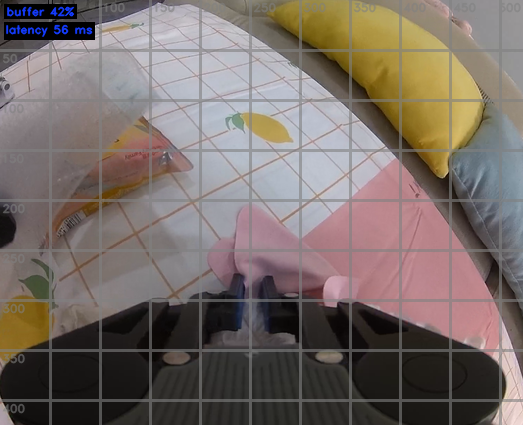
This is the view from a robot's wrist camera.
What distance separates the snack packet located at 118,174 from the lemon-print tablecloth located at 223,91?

About 6.9in apart.

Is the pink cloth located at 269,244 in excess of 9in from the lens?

No.

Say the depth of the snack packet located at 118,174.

I'd say 5.9in.

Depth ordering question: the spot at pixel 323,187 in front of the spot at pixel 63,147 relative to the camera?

No.

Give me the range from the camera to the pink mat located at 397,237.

Around 9.5in.

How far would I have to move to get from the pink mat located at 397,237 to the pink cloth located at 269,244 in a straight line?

I'd say 5.9in.

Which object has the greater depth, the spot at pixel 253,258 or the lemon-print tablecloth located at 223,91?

The lemon-print tablecloth located at 223,91 is the more distant one.

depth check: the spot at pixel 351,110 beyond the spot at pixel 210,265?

Yes.

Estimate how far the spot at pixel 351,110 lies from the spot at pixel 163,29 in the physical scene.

Somewhere around 12.9in.

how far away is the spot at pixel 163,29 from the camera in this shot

About 12.9in.

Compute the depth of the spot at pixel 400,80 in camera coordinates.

Approximately 12.2in.

